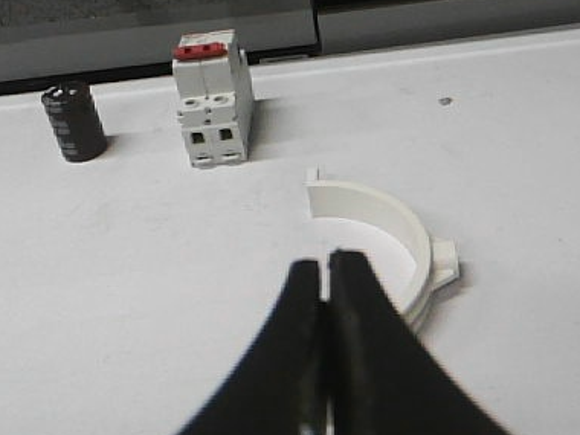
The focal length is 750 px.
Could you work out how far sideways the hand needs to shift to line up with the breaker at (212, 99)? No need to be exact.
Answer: 7 centimeters to the left.
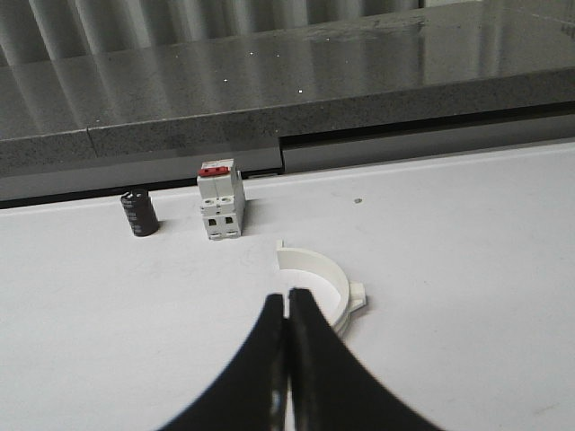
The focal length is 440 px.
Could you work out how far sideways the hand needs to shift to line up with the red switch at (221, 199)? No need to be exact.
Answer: 7 centimeters to the left.
